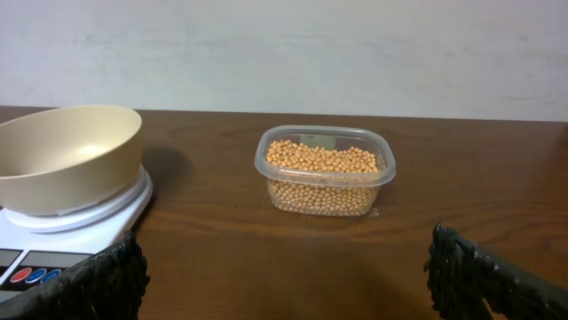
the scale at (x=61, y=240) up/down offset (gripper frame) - 12.1 centimeters down
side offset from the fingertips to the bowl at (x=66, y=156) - 28.2 centimeters left
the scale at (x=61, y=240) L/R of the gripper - left
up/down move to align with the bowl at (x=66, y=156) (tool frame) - 8.0 centimeters down
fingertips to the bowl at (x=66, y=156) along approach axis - 26.5 centimeters
